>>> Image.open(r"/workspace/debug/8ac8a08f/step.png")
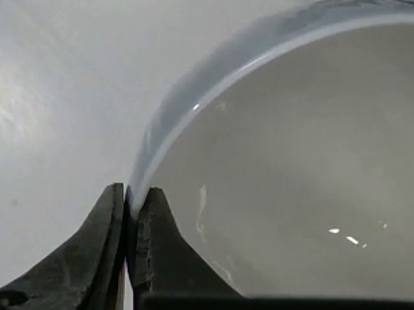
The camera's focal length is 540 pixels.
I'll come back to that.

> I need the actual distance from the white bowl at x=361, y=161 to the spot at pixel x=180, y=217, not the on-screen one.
5.7 cm
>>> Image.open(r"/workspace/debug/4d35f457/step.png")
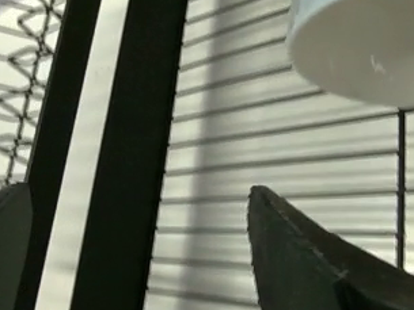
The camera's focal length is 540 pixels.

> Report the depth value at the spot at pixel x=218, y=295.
30.2 cm
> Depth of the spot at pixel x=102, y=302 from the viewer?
29.0 cm
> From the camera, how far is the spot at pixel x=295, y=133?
29.3 cm
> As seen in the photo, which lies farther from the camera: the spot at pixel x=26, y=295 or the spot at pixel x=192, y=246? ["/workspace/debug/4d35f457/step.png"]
the spot at pixel x=192, y=246
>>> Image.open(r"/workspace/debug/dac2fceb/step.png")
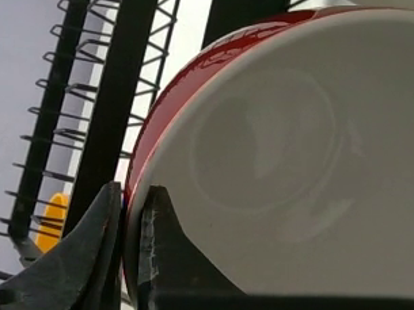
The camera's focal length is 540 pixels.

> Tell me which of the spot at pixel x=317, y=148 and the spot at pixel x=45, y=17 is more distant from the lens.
the spot at pixel x=45, y=17
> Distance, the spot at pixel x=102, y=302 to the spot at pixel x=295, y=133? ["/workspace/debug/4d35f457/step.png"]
13.9 cm
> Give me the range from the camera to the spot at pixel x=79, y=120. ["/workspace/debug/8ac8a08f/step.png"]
33.0 cm
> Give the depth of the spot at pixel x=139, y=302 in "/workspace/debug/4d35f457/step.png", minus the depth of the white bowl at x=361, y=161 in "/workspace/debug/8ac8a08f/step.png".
14.7 cm
